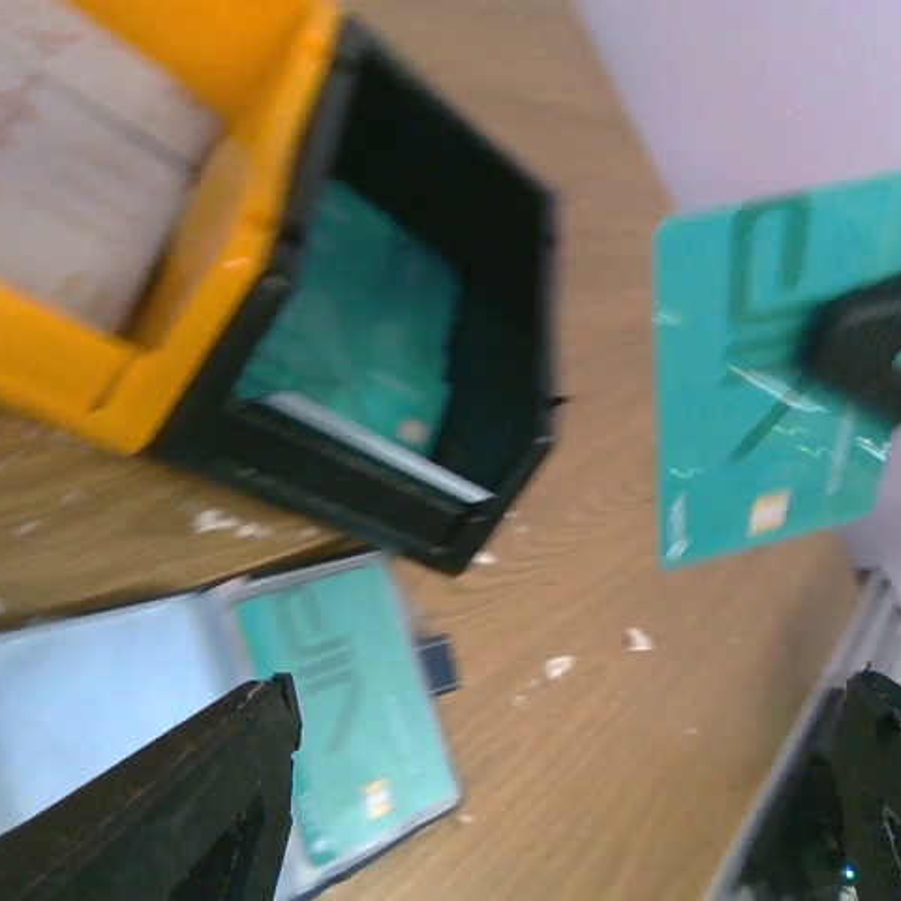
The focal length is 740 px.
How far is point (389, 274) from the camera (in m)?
0.335
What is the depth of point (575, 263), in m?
0.498
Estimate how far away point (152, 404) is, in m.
0.207
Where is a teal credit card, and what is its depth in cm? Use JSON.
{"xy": [376, 778], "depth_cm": 24.4}
